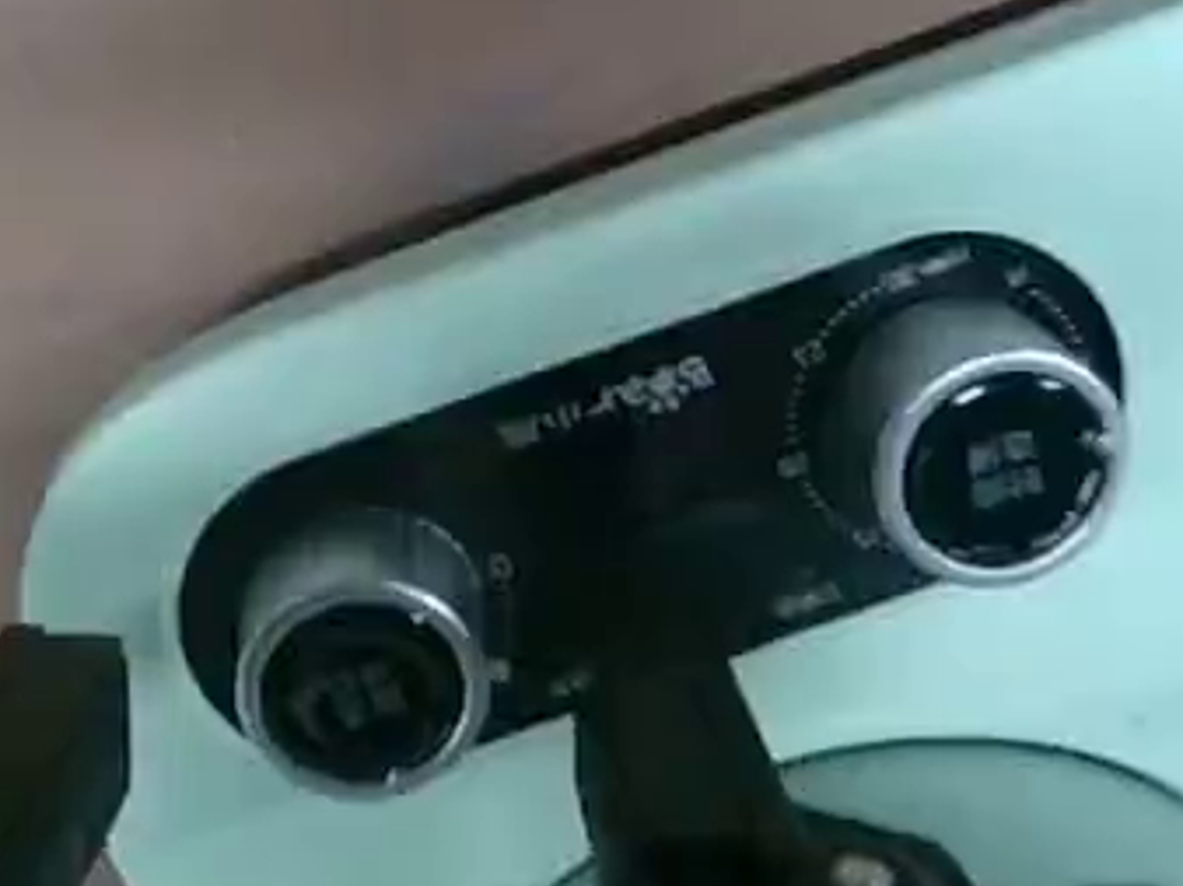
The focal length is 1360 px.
> Determine the physical width of the knob located at (362, 677). (Unit: mm)
31 millimetres
> Camera-to-knob located at (362, 677) range in mm?
172 millimetres
